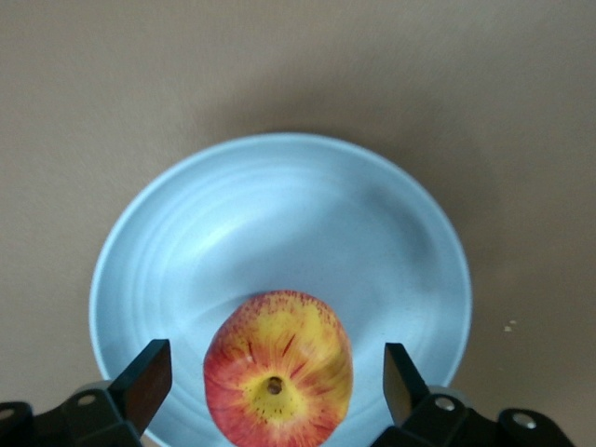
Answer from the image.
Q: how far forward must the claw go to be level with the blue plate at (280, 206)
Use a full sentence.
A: Projected onto the approach axis, the distance from the fingertips to the blue plate comes to 3.9 centimeters.
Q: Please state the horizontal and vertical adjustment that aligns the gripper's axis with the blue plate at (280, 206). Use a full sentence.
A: The in-plane displacement from the gripper axis to the blue plate at (280, 206) amounts to 0.1 centimeters to the left and 7.1 centimeters up.
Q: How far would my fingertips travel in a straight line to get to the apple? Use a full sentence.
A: The apple lies roughly 0.8 centimeters from the fingertips.
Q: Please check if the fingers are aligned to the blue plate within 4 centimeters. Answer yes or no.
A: no
